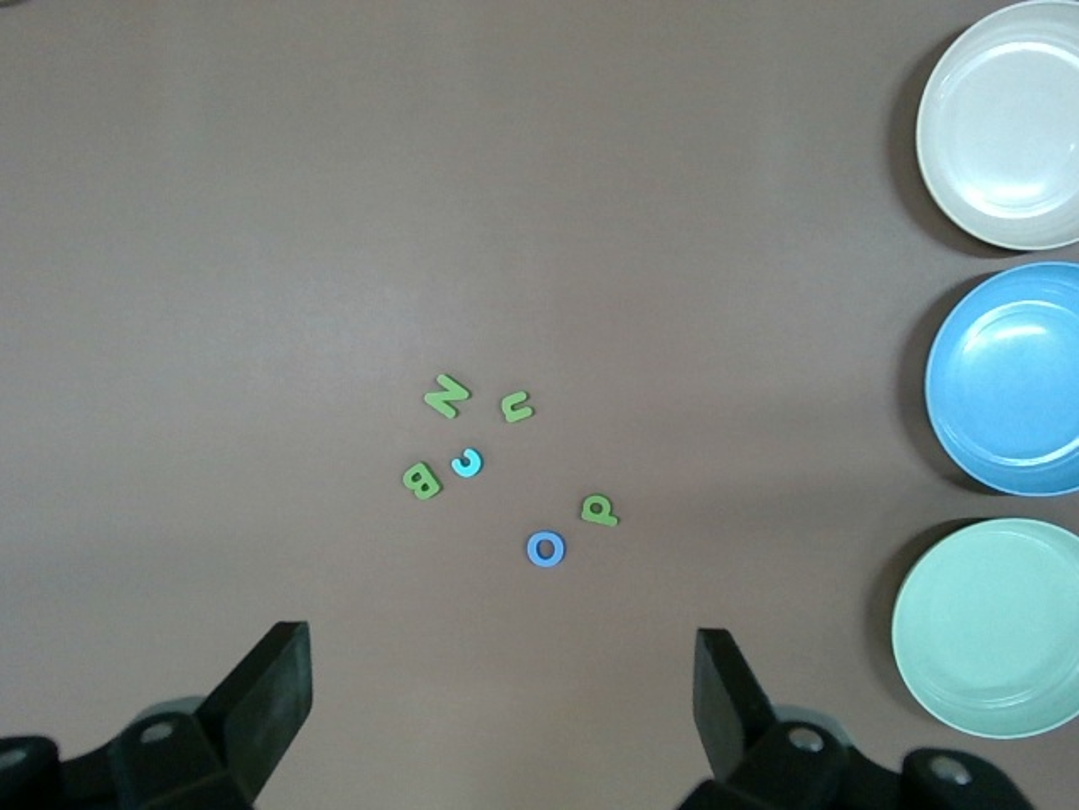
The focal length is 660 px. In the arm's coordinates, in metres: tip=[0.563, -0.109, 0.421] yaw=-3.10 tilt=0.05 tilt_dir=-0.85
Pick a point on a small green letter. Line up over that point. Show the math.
Small green letter: pixel (417, 480)
Spot straight below the gripper: (549, 458)
Offset right in the picture: about -0.120 m
Offset up in the picture: about -0.018 m
Picture right, in the arm's axes = (cos(yaw), sin(yaw)) = (cos(-3.10), sin(-3.10)) = (-0.999, -0.042)
Picture up, in the arm's axes = (-sin(yaw), cos(yaw)) = (0.042, -0.999)
Move = offset right * picture right + offset up * picture up = -0.120 * (-0.999, -0.042) + (-0.018) * (0.042, -0.999) = (0.119, 0.023) m
New position = tip + move = (0.563, -0.109) + (0.119, 0.023) = (0.682, -0.086) m
Distance to move = sqrt(0.119^2 + 0.023^2) = 0.121 m
Lined up before moving (within 0.02 m)? 0.121 >= 0.02, so no
